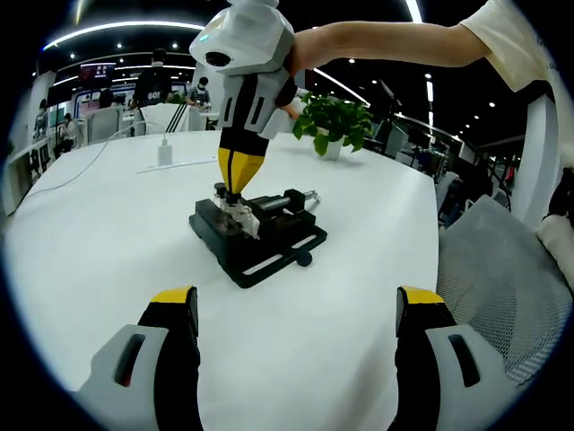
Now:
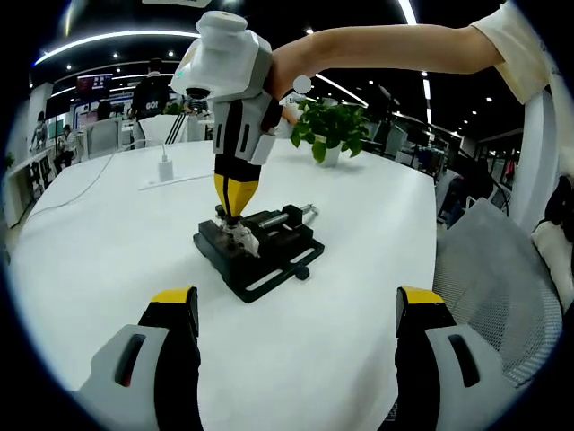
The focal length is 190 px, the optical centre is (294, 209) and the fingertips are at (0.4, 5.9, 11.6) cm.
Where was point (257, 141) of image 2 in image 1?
[270, 115]
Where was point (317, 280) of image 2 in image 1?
[319, 267]
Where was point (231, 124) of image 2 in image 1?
[243, 98]
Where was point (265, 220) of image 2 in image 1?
[267, 202]
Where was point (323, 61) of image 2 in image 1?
[337, 50]
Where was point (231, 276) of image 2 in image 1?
[228, 258]
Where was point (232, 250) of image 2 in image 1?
[230, 229]
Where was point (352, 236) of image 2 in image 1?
[355, 226]
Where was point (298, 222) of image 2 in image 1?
[300, 207]
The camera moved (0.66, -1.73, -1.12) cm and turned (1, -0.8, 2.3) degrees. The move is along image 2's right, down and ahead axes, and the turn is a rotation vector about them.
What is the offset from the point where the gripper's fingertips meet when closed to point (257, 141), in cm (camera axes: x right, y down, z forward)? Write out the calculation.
Same point in image 1: (270, 115)
Lens distortion: too large to triangulate
Estimated depth: about 15.7 cm
Right of the camera: about -3.2 cm
Down from the camera: about -5.9 cm
From the fingertips = (right, down, depth) - fingertips = (-3.2, -5.9, 15.7) - (0.4, 5.9, 11.6) = (-3.6, -11.8, 4.1) cm
If I closed now, would that point be between the fingertips? no
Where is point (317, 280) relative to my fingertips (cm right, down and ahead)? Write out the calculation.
Same point in image 1: (319, 267)
Lens distortion: too large to triangulate
Estimated depth: about 22.7 cm
Right of the camera: about 2.9 cm
Down from the camera: about 8.9 cm
From the fingertips = (right, down, depth) - fingertips = (2.9, 8.9, 22.7) - (0.4, 5.9, 11.6) = (2.5, 3.0, 11.1) cm
If I closed now, would that point be between the fingertips? no
